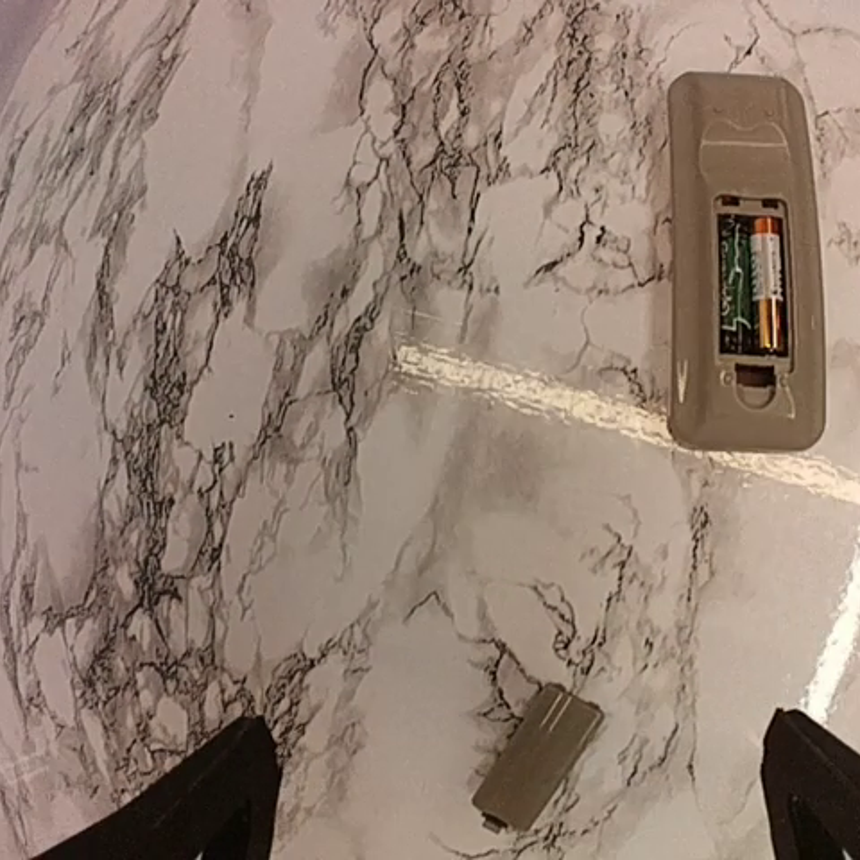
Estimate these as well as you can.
Coming at the remote from the side opposite the gripper: is that from the left or right in the image?
Answer:
right
Would turning the camera right reduce the error in centring the remote?
Answer:
yes
